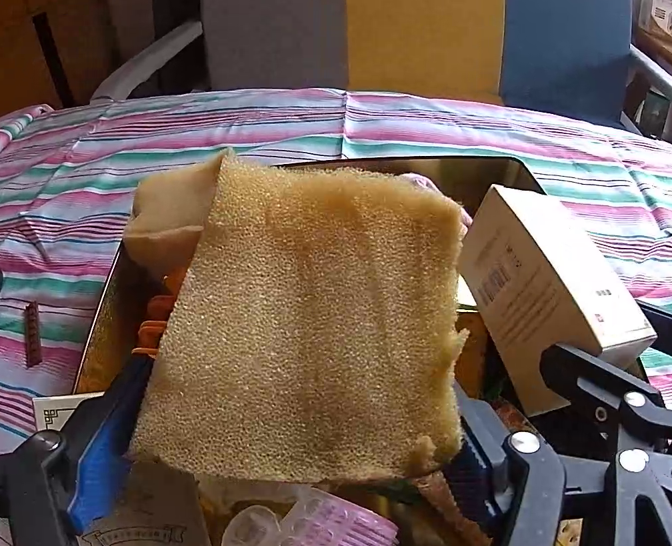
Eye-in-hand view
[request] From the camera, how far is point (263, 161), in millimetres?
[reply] 356 millimetres
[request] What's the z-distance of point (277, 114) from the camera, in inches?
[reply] 17 inches
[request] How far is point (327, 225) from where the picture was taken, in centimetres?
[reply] 10 centimetres
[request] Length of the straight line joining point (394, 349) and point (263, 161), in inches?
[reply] 12 inches
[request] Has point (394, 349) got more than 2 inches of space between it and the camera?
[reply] Yep
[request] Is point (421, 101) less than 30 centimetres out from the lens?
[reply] Nope
